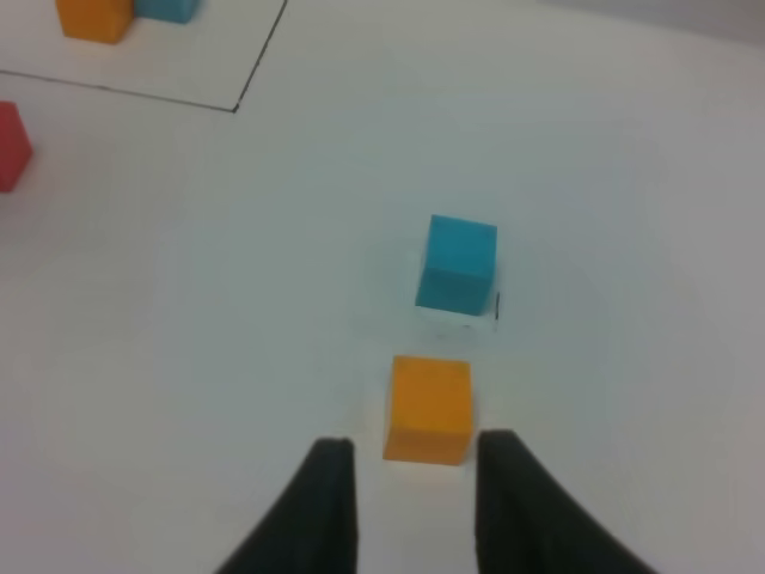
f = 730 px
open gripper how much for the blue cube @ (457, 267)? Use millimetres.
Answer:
41
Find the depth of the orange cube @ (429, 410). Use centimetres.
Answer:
35.0
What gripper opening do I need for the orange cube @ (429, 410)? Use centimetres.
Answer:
4.0
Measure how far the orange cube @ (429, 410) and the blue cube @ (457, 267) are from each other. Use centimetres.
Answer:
9.5
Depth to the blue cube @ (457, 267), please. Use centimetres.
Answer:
41.0
